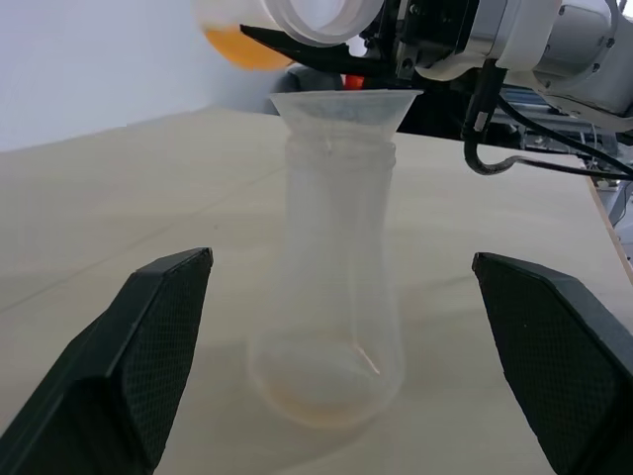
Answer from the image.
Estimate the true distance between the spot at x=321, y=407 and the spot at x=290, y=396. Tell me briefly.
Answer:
The distance separating the spot at x=321, y=407 and the spot at x=290, y=396 is roughly 1.7 centimeters.
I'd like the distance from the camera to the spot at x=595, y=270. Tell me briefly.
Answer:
From the viewpoint of this photo, the spot at x=595, y=270 is 36.2 centimeters away.
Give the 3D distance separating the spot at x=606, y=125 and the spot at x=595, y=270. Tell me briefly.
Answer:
From the spot at x=606, y=125 to the spot at x=595, y=270 it is 17.5 centimeters.
